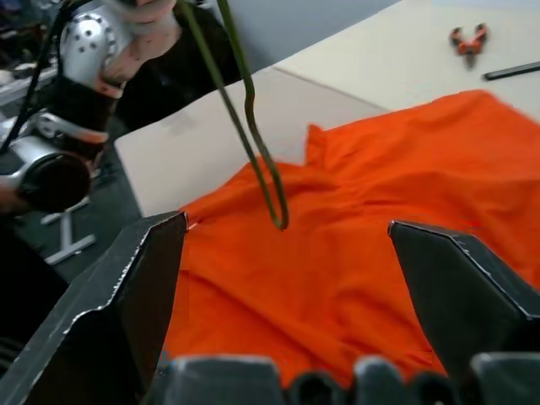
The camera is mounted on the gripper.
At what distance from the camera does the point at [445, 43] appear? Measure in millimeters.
It's 595 mm away.
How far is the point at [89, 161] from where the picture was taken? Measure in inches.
The camera is 12.6 in from the point at [89, 161].
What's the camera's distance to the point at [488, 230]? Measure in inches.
About 10.9 in from the camera.
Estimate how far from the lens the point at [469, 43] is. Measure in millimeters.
Somewhere near 543 mm.
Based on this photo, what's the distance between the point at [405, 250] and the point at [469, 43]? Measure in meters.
Close to 0.598 m.
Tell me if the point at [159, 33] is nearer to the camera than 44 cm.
yes
